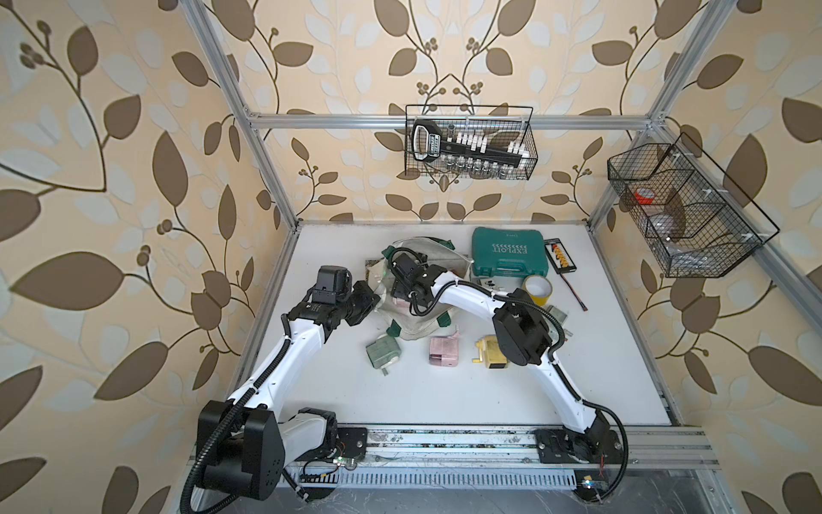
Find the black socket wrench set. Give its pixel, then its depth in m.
(455, 151), 0.869 m
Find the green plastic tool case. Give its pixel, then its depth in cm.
(500, 252), 106.7 cm
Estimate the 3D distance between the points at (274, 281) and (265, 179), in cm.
35.4
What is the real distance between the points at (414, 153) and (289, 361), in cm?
64.4
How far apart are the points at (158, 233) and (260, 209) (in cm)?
42.5
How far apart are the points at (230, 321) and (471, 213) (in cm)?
87.1
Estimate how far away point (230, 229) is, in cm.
90.0
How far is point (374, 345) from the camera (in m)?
0.857
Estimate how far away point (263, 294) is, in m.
1.078
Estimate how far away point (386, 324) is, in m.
0.829
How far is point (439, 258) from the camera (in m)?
1.011
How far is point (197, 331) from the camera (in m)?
0.762
